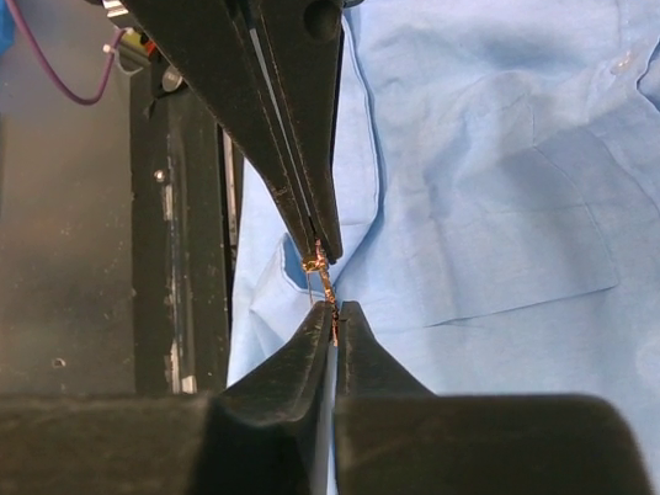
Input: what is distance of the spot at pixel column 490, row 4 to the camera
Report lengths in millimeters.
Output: It's roughly 302 millimeters from the lens.
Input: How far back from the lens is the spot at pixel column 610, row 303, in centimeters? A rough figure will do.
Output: Maybe 24 centimeters.
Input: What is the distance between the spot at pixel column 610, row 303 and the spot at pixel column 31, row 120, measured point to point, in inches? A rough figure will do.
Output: My estimate is 28 inches.
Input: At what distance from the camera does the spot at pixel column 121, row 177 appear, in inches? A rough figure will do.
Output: The spot at pixel column 121, row 177 sits about 21 inches away.
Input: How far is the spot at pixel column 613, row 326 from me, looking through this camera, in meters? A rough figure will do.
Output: Somewhere near 0.24 meters.
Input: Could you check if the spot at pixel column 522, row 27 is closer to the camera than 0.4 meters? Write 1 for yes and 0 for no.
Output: 1
